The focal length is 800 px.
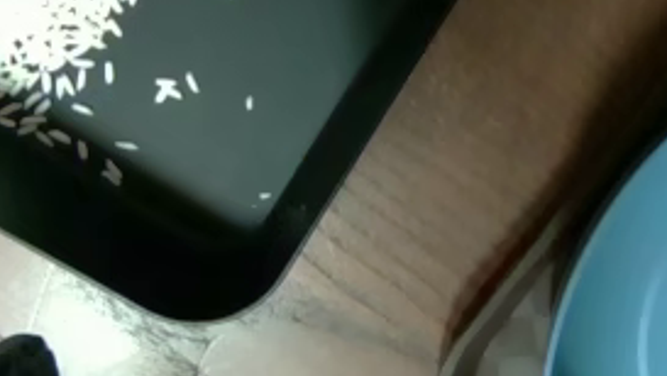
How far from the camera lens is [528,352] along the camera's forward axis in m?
0.251

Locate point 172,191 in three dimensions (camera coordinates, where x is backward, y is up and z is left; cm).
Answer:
(-24.1, 0.0, 4.6)

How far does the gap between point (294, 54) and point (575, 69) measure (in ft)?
0.277

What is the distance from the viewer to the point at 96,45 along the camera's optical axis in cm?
23.3

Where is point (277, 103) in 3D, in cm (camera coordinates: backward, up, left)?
(-23.5, 2.5, 1.6)

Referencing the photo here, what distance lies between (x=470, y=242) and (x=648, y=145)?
6.3cm

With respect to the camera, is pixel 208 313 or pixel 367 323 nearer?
pixel 208 313

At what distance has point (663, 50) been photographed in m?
0.230

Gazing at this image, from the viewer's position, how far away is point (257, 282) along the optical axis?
0.216m

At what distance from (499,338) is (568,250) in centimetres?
3.5

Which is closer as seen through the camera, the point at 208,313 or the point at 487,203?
the point at 208,313

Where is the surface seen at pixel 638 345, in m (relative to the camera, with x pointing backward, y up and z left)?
(-0.246, -0.050, -0.096)

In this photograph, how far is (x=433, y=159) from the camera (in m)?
0.240

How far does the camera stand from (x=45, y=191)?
0.232 m

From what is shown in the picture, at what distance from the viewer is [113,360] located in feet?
0.842

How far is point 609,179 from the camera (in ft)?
0.781

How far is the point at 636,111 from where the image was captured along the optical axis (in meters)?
0.234

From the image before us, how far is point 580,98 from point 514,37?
28 mm

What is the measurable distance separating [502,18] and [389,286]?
89 mm

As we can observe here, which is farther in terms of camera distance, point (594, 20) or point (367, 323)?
point (367, 323)
